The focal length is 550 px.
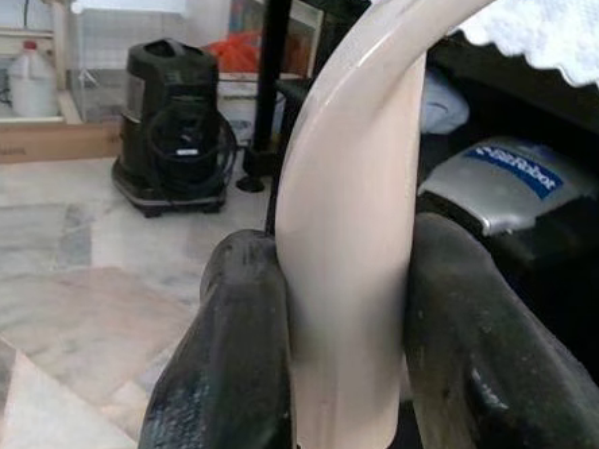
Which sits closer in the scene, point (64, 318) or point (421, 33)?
point (421, 33)

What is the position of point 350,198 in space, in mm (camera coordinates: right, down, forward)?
(7, -3, 74)

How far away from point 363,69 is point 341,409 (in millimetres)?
58

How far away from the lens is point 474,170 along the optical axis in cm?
84.7

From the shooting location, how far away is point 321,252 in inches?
3.09

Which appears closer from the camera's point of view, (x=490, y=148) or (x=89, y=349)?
(x=490, y=148)

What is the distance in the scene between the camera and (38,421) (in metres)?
0.901

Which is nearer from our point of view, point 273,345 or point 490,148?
point 273,345

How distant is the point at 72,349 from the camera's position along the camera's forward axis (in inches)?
41.13

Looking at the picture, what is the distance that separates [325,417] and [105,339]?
1.082 m

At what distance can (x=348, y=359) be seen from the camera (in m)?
0.088

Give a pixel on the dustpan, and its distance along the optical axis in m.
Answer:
[348,236], 0.077 m

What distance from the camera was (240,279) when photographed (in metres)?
0.077

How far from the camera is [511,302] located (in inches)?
2.81

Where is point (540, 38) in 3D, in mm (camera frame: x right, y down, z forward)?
(326, -252, 770)

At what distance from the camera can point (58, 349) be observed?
1.039 metres

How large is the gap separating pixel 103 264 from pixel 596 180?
102.4 cm
